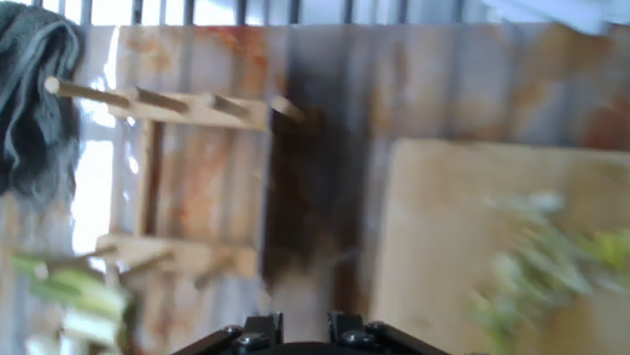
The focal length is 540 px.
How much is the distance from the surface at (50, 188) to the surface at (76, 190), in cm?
About 2.1 centimetres

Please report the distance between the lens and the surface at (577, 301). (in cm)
About 31.7 centimetres

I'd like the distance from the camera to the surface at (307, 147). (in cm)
About 38.5 centimetres

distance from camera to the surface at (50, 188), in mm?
About 419 millimetres

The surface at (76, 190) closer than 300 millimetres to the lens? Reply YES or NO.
NO

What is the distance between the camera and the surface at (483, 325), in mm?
About 333 millimetres

